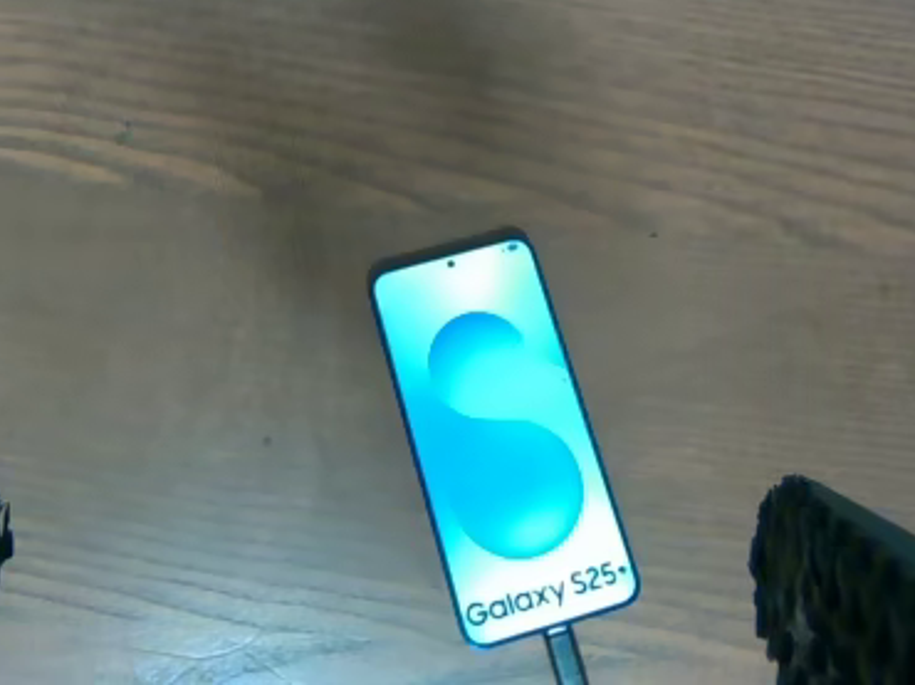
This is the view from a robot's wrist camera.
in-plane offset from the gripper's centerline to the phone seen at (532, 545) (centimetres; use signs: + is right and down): (+6.3, +18.0)
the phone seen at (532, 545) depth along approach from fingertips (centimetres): 16.6
